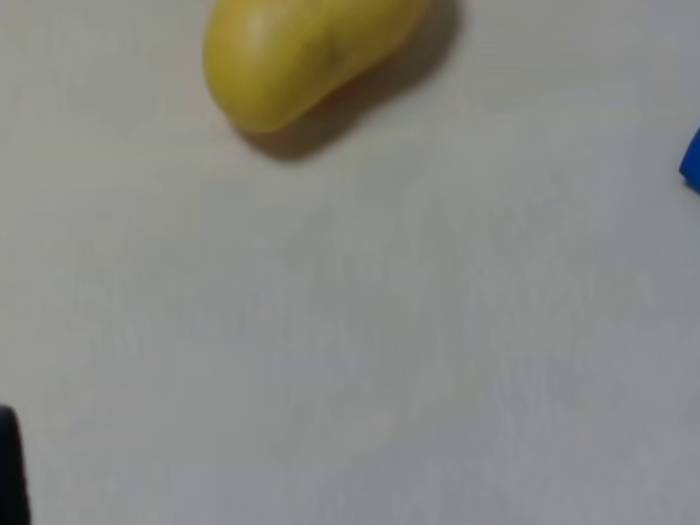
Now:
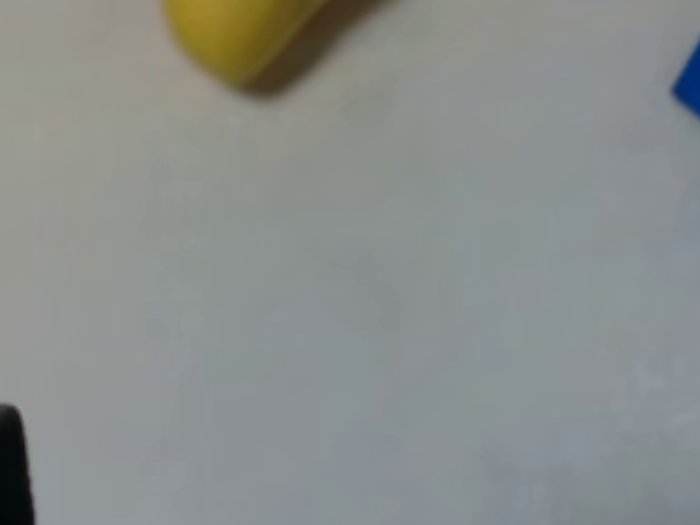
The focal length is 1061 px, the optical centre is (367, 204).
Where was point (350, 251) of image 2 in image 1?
[362, 300]
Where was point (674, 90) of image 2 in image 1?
[680, 168]
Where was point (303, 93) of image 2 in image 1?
[327, 161]
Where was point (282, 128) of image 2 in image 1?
[304, 189]
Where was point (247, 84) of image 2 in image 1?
[277, 144]
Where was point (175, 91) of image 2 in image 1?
[206, 154]
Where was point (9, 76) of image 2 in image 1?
[51, 134]
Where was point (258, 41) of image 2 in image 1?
[289, 87]
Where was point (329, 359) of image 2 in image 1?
[334, 402]
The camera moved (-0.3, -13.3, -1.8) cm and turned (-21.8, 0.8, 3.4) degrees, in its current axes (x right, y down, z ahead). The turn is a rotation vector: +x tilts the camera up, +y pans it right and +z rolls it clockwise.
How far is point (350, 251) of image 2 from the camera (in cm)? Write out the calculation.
Match in image 1: (362, 300)
Lens distortion: small
Without the rotation = (362, 300) rotated by (21.8, -0.8, -3.4) degrees = (340, -112)
Parallax in y = -112 - 251 = -363 px
Pixels from centre = -112 - 204 = -316 px
Depth = (focal length * move down - pixels from centre * move ahead) / parallax = (1061 * (-13.3) - (-316) * (-1.8)) / (-363) = (-14111.3 - 568.8) / (-363) = -14680.1 / (-363) = 40.4 cm
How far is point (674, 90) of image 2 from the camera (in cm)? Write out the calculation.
Match in image 1: (680, 168)
Lens distortion: small
Without the rotation = (680, 168) rotated by (21.8, -0.8, -3.4) degrees = (677, -282)
Parallax in y = -282 - 90 = -372 px
Pixels from centre = -282 - 204 = -486 px
Depth = (focal length * move down - pixels from centre * move ahead) / parallax = (1061 * (-13.3) - (-486) * (-1.8)) / (-372) = (-14111.3 - 874.8) / (-372) = -14986.1 / (-372) = 40.3 cm
